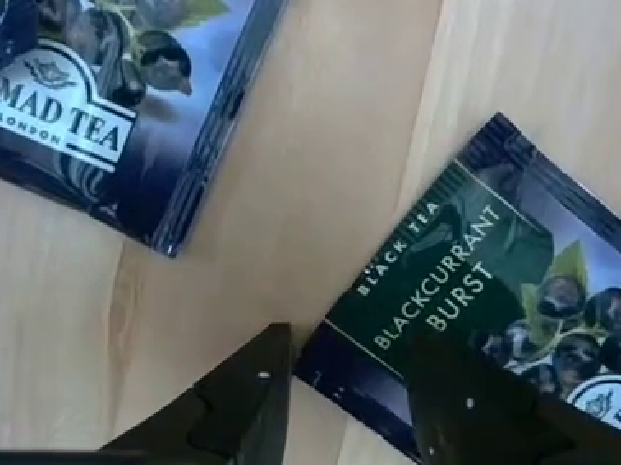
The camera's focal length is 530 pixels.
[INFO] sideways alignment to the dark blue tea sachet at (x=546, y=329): right by 3.4 cm
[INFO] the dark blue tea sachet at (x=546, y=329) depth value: 9.6 cm
